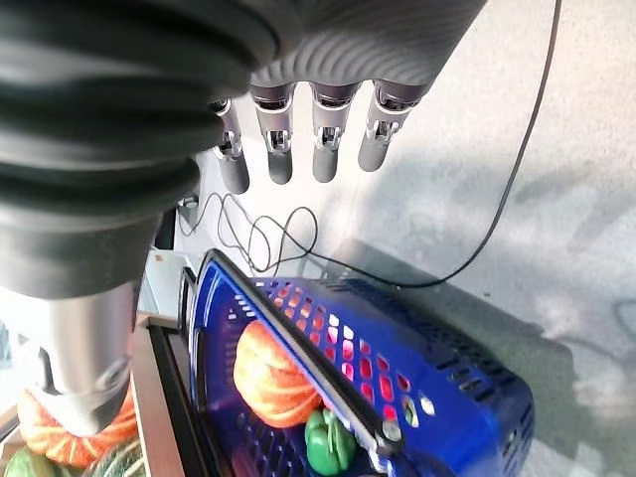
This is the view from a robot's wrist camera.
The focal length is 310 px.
Operator: So how far away from us is the spot at (243, 327) in this picture? Report lengths in millimetres.
Robot: About 562 millimetres.
Operator: How much is the distance from the spot at (243, 327) to the spot at (621, 117)? Report lengths in millimetres.
Robot: About 609 millimetres.
Operator: From this vantage point, how far off is the spot at (621, 117)? Report lengths in millimetres.
Robot: About 384 millimetres.
Operator: How far off is the spot at (20, 212) from whoever took this picture? Report lengths in millimetres.
Robot: About 45 millimetres.
Operator: What depth does the camera see the spot at (175, 186) at? Report lengths in millimetres.
Robot: About 61 millimetres.
Operator: Verify: the spot at (284, 132) has smaller depth from the camera than the spot at (410, 455). (Y/N)
Robot: Y.
Operator: Give the depth of the spot at (264, 372) relative to the camera. Report lengths in millimetres.
Robot: About 430 millimetres.
